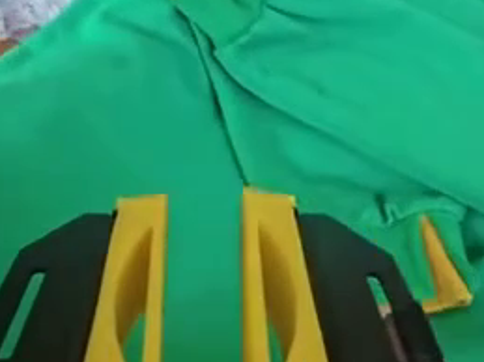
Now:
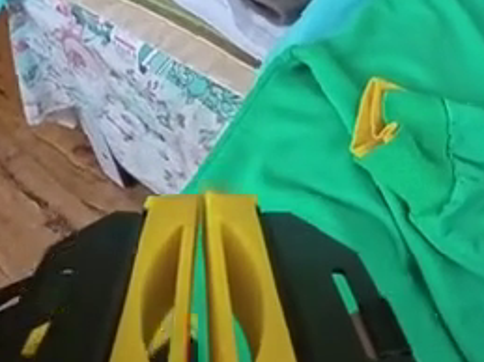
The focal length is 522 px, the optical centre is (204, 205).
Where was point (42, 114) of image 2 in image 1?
[8, 30]
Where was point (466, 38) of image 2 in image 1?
out of view
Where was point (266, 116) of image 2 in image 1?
out of view
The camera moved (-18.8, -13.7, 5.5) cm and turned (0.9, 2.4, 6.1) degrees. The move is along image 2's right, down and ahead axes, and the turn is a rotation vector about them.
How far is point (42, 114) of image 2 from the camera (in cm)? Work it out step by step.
In image 1: (8, 30)
Lens distortion: too large to triangulate
Estimated depth ≈ 100.2 cm
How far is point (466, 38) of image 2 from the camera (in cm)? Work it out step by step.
In image 1: out of view, so can't triangulate
Estimated depth ≈ 48.4 cm
